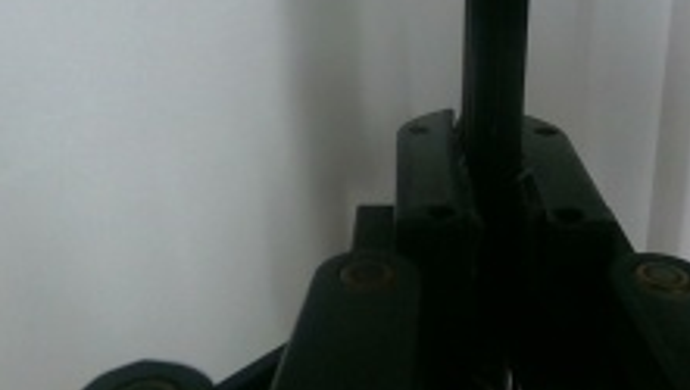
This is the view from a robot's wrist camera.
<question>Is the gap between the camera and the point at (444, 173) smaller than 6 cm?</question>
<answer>No</answer>
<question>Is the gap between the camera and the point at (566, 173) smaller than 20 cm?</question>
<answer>Yes</answer>
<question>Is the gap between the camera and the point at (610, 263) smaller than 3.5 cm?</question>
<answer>No</answer>
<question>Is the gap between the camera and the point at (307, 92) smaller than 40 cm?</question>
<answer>Yes</answer>
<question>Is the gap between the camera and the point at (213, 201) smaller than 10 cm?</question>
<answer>No</answer>
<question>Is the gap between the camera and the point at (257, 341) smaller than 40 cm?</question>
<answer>Yes</answer>
